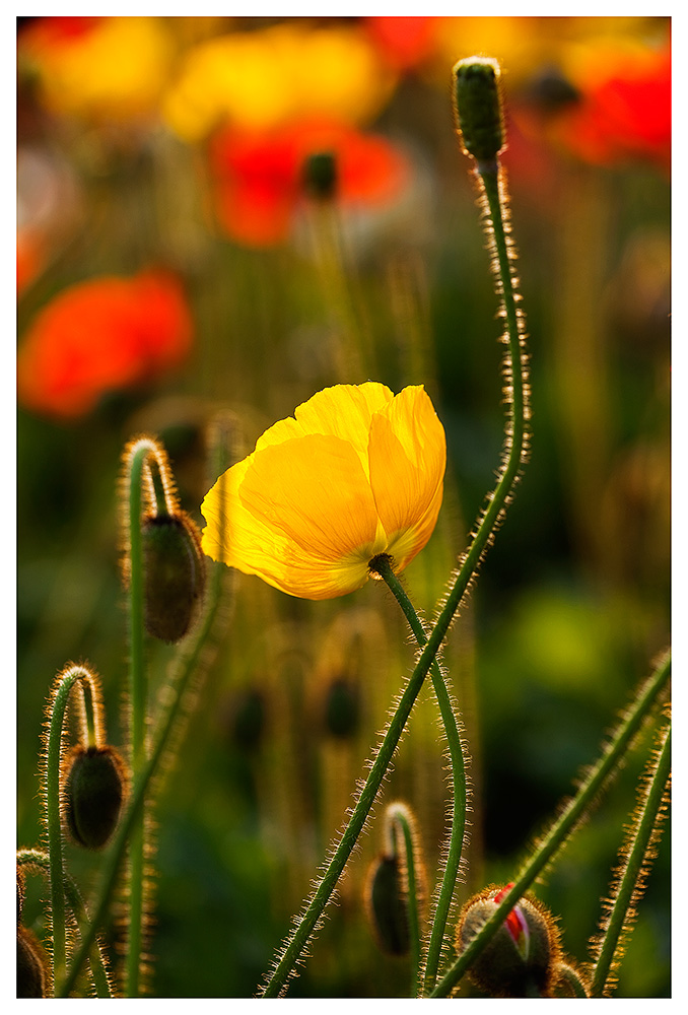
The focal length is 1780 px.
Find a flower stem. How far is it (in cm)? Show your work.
Location: (153, 764)
Edges: (64, 996), (222, 460)
Size in pixels = sqrt((222 - 64)**2 + (996 - 460)**2) = 559 px
True size ~ 14.2 cm
Depth = focal length * true size / size in pixels = 1780 * 14.2 / 559 = 45.2 cm
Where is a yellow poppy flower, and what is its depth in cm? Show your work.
Location: (333, 491)
Edges: (213, 558), (440, 424)
Size in pixels = sqrt((440 - 213)**2 + (558 - 424)**2) = 264 px
True size ~ 6.6 cm
Depth = focal length * true size / size in pixels = 1780 * 6.6 / 264 = 44.5 cm
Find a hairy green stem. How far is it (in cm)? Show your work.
Location: (451, 598)
Edges: (280, 994), (499, 172)
Size in pixels = sqrt((499 - 280)**2 + (994 - 172)**2) = 851 px
True size ~ 19.7 cm
Depth = focal length * true size / size in pixels = 1780 * 19.7 / 851 = 41.2 cm
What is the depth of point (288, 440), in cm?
43.8
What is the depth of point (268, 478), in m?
0.438
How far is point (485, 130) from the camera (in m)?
0.430
